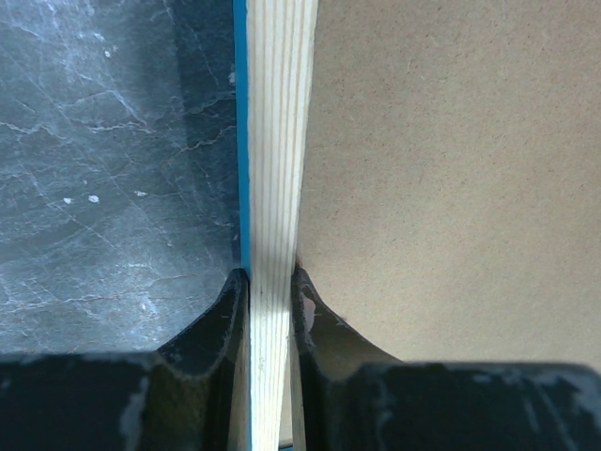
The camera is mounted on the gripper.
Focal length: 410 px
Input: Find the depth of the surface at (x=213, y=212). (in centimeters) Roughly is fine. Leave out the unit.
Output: 13
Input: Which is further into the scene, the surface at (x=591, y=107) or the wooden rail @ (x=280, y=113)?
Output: surface at (x=591, y=107)
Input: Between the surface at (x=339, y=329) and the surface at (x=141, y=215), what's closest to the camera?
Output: surface at (x=339, y=329)
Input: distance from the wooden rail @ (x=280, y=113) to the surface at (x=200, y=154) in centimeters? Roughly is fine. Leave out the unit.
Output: 3
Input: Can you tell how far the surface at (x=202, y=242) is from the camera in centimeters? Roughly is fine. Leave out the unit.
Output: 14
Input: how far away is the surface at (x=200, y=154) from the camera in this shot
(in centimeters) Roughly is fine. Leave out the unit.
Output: 12
